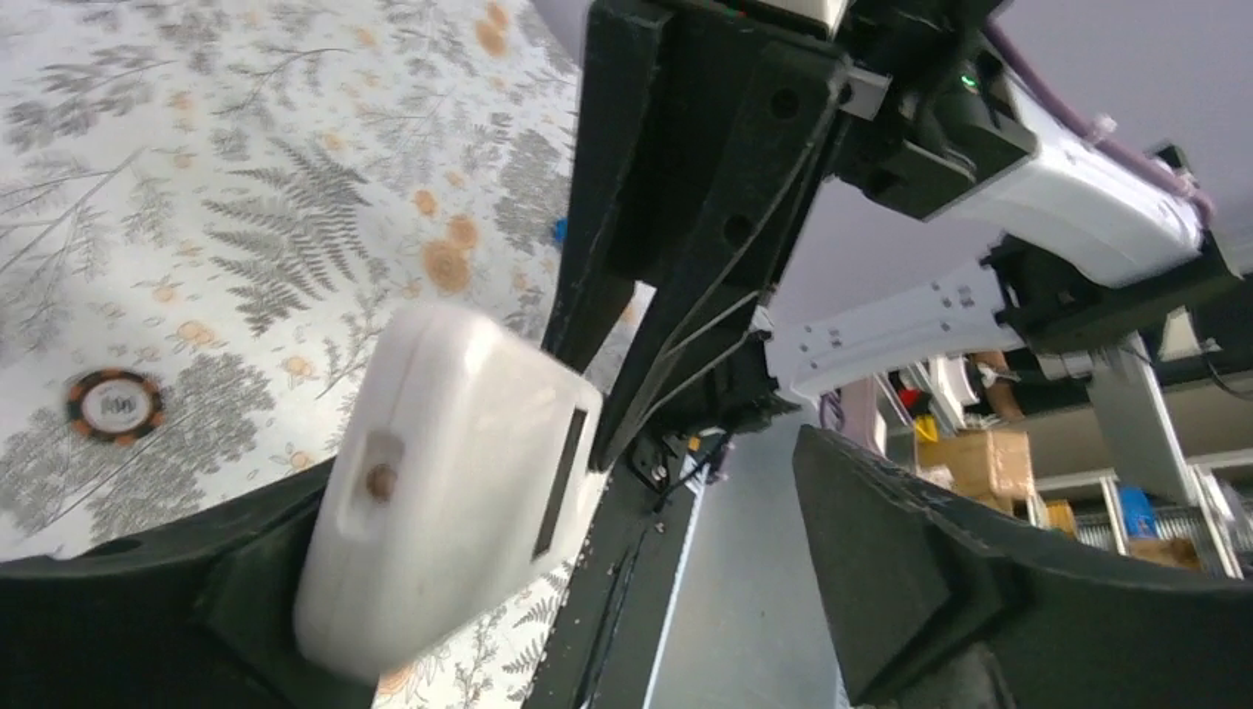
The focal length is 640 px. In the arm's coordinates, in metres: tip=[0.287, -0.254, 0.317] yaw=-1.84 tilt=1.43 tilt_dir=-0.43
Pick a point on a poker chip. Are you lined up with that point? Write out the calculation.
Poker chip: at (115, 395)
Where the gripper would land if lowered straight down: (203, 579)
Error right in the picture ~ -0.065 m
Error up in the picture ~ 0.083 m
Picture right, in the arm's axes = (cos(yaw), sin(yaw)) = (cos(-1.84), sin(-1.84)) = (-0.266, -0.964)
Picture up, in the arm's axes = (-sin(yaw), cos(yaw)) = (0.964, -0.266)
Move = error right * picture right + error up * picture up = -0.065 * (-0.266, -0.964) + 0.083 * (0.964, -0.266) = (0.097, 0.041) m
Target = tip + move = (0.287, -0.254) + (0.097, 0.041) = (0.384, -0.213) m
Length of the move = sqrt(0.097**2 + 0.041**2) = 0.105 m
Lined up (within 0.02 m)? 0.105 >= 0.02, so no
